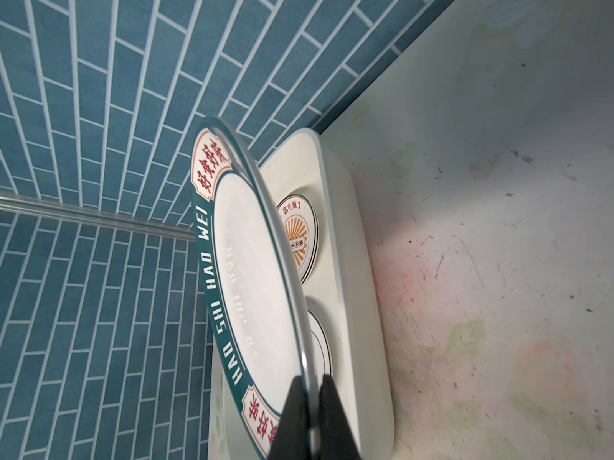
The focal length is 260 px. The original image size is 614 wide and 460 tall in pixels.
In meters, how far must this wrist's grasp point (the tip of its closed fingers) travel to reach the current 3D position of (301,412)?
0.02

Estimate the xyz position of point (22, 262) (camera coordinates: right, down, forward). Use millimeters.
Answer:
(-709, 76, 647)

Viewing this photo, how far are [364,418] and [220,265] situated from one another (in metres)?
0.19

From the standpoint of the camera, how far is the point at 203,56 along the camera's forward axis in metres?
0.40

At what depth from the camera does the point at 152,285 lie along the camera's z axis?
2.620ft

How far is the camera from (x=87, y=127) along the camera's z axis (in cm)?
49.4

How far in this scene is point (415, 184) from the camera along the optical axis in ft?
1.09

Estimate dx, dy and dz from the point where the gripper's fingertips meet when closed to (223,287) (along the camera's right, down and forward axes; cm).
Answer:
(-6.3, -1.2, 10.5)

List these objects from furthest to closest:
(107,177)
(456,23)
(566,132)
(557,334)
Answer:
(107,177)
(456,23)
(566,132)
(557,334)

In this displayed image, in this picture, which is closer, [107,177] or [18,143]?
[18,143]

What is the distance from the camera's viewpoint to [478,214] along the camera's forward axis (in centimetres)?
26.7

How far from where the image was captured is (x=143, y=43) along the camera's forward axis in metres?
0.37

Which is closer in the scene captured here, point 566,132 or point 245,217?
point 245,217

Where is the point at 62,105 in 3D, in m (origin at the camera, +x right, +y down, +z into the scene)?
(-0.415, -0.197, 0.452)

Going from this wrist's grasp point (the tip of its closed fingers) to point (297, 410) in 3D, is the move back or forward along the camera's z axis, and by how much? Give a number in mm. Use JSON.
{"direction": "back", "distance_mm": 19}

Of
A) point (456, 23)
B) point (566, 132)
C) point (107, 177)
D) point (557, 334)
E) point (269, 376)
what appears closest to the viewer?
point (269, 376)

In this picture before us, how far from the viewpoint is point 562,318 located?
0.667ft

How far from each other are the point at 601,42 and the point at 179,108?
54.0 centimetres

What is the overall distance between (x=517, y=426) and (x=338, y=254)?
20.7 centimetres

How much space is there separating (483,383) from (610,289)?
120 mm

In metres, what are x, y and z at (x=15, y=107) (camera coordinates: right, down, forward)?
(-0.488, -0.193, 0.448)

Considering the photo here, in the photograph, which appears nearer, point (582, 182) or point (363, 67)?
point (582, 182)

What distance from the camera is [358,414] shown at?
0.756ft

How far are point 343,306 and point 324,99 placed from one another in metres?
0.37

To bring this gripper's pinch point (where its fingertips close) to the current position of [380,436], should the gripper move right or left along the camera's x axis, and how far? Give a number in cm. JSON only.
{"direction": "right", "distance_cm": 7.4}

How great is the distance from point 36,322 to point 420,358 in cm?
85.7

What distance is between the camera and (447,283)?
0.28 m
